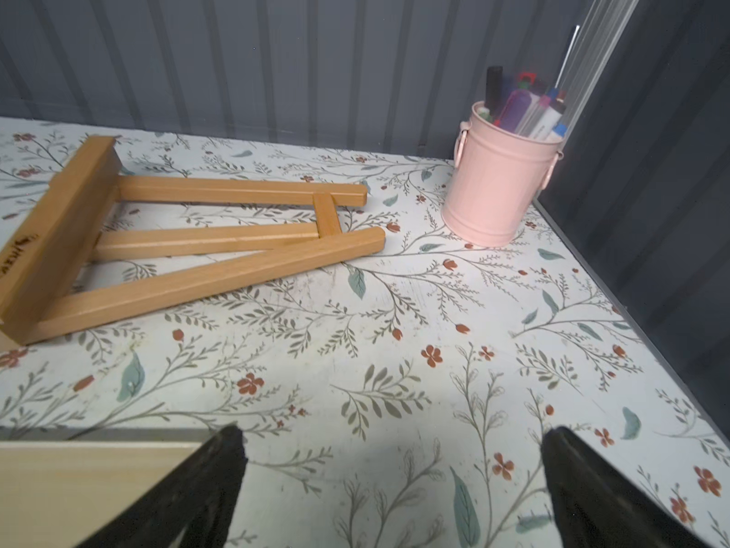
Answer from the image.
1. If the gripper moves 20 cm in the direction it points, is it still short of the small wooden easel, or not?
no
2. How far to the left or right of where the gripper is pointing is the small wooden easel in centimetres? Reply in plain English.
Roughly 21.5 cm to the left for the small wooden easel.
